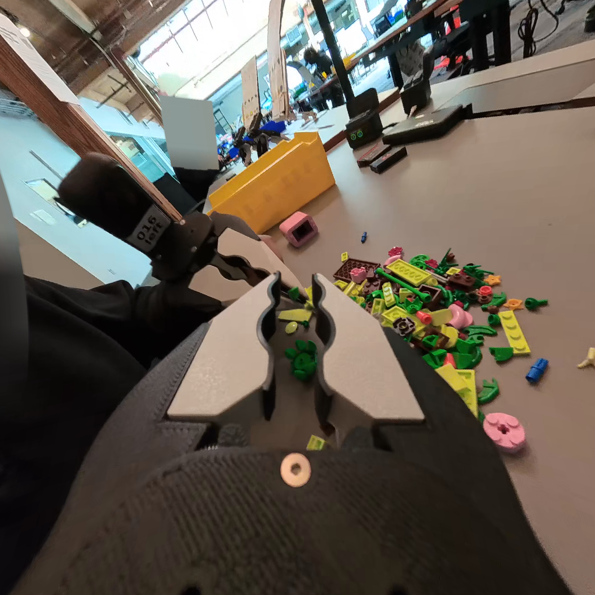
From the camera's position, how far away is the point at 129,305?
0.380 meters

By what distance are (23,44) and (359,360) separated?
2.360m

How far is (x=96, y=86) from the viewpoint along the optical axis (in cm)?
495.2

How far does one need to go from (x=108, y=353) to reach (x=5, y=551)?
17.1 centimetres

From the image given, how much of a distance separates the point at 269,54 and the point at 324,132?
0.724 m

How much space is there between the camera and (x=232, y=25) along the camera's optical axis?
4.825 metres

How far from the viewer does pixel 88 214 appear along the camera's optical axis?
17.1 cm

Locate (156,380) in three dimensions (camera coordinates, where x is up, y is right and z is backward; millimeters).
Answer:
(-24, -41, -72)

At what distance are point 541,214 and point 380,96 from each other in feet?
2.617

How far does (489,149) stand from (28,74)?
211.4 centimetres

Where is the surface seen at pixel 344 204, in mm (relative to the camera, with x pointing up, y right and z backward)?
(160, 81, -428)

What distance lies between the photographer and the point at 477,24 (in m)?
1.705

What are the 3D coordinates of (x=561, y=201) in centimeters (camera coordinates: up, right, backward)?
(8.0, 21.9, -20.7)

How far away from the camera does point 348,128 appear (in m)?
0.581

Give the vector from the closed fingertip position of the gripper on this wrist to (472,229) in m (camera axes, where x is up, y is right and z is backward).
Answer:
(0.051, 0.168, -0.086)

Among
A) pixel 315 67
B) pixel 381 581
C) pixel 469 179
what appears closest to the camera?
pixel 381 581

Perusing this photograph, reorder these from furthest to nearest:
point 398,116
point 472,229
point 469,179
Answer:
point 398,116 → point 469,179 → point 472,229

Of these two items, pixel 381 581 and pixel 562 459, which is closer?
pixel 381 581

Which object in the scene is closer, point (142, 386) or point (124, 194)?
point (142, 386)

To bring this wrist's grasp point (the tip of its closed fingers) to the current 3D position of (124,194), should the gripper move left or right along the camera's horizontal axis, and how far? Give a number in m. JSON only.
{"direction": "left", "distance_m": 0.129}

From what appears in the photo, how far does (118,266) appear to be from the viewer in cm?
410.8

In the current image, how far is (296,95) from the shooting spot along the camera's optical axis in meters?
4.703

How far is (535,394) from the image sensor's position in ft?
0.442

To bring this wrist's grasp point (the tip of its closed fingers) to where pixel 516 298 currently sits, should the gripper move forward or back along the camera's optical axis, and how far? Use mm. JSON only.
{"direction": "forward", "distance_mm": 21}

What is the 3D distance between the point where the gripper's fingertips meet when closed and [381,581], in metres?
0.129

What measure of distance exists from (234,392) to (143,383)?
0.027m

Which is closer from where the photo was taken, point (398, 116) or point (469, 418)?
point (469, 418)
